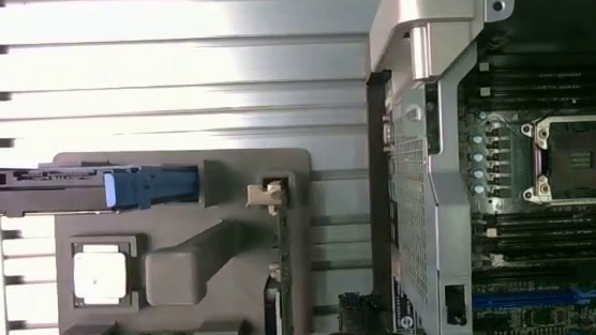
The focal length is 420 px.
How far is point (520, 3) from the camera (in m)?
0.21
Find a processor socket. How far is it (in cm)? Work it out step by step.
Position in the image: (582, 163)
Edge pixels: (577, 116), (578, 204)
Span in pixels = sqrt((578 - 577)^2 + (204 - 116)^2) = 88 px
Physical span ≈ 7.5 cm
Distance = focal length * physical span / span in pixels = 420 * 7.5 / 88 = 35.8 cm
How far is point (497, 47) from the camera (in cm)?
34.0
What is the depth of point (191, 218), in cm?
36.3
